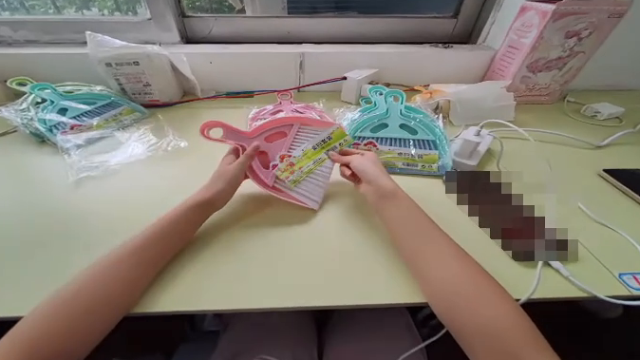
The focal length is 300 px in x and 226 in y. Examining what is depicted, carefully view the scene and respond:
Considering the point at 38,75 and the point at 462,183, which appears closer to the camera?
the point at 462,183

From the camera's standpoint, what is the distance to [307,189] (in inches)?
16.48

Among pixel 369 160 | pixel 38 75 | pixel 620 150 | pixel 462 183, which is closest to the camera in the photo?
pixel 369 160

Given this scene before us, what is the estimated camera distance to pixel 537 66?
0.611m

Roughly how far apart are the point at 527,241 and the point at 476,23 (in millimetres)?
689

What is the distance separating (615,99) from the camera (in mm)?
726

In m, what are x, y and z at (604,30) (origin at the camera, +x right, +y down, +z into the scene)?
(0.551, -0.381, 0.543)

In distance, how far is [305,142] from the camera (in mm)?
430

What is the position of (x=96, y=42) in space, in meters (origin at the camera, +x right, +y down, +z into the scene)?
(-0.420, -0.336, 0.493)

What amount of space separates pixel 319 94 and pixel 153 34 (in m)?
0.430

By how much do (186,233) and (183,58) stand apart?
445 millimetres

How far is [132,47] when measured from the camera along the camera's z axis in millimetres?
490

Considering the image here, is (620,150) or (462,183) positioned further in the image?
(620,150)

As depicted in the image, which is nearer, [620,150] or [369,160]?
[369,160]

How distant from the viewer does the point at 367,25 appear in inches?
25.94

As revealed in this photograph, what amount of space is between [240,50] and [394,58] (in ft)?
1.168

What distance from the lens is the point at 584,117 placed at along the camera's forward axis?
66.8 centimetres

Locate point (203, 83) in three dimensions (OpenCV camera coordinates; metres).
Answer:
(-0.276, -0.299, 0.656)

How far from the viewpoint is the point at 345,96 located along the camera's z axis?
0.661 m

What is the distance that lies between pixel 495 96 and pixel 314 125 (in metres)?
0.422

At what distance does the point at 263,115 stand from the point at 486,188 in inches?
16.46

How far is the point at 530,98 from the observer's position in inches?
27.06

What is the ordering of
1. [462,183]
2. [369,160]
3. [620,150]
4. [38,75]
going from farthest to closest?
[38,75] → [620,150] → [462,183] → [369,160]
